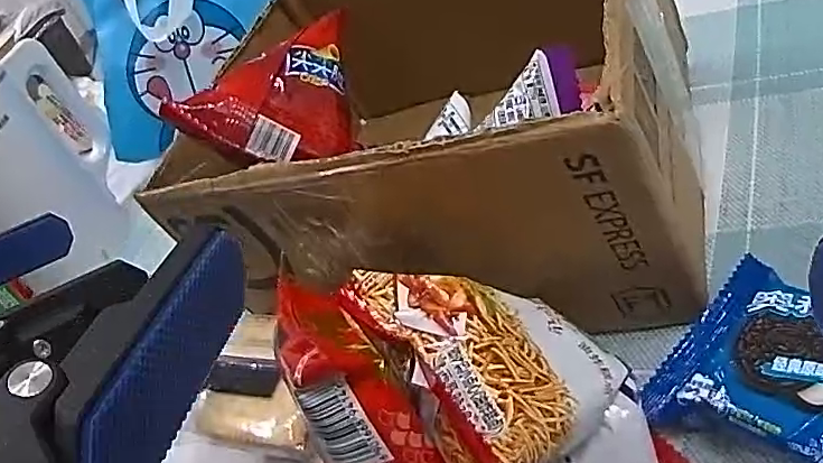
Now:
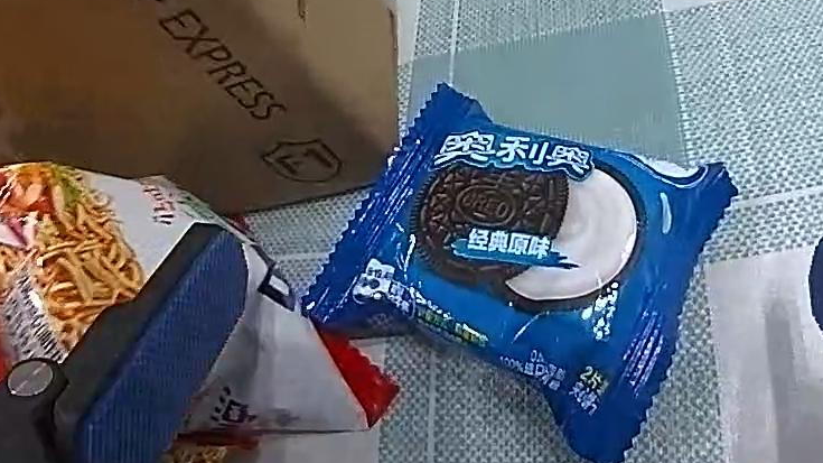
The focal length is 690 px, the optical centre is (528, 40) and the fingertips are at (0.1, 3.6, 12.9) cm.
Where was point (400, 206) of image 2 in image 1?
[720, 339]
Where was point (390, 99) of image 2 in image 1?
[702, 261]
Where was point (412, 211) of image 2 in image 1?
[732, 342]
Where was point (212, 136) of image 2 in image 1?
[578, 275]
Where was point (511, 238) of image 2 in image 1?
[803, 364]
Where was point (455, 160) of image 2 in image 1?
[764, 310]
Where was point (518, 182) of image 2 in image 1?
[811, 327]
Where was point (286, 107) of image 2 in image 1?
[649, 263]
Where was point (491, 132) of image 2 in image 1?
[790, 292]
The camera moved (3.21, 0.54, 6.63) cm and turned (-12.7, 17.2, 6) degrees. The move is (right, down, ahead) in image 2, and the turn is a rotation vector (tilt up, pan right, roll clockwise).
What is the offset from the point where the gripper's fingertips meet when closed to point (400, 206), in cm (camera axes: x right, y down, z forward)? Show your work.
Match in image 1: (720, 339)
Lens distortion: too large to triangulate
Depth ~ 14.5 cm
Right of the camera ~ -2.8 cm
Down from the camera ~ 3.6 cm
Offset = (right, down, depth) - fingertips = (-2.8, 3.6, 14.5) - (0.1, 3.6, 12.9) = (-2.9, 0.0, 1.6) cm
Is that point where the fingertips would close? no
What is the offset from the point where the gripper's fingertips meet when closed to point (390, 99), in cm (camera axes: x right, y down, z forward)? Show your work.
Match in image 1: (702, 261)
Lens distortion: too large to triangulate
Depth ~ 18.4 cm
Right of the camera = (x - centre x) * depth / focal length = (390 - 528) * 18.4 / 690 = -3.7 cm
Down from the camera = (y - centre y) * depth / focal length = (99 - 40) * 18.4 / 690 = 1.6 cm
Offset = (right, down, depth) - fingertips = (-3.7, 1.6, 18.4) - (0.1, 3.6, 12.9) = (-3.8, -2.0, 5.5) cm
Is that point where the fingertips would close? no
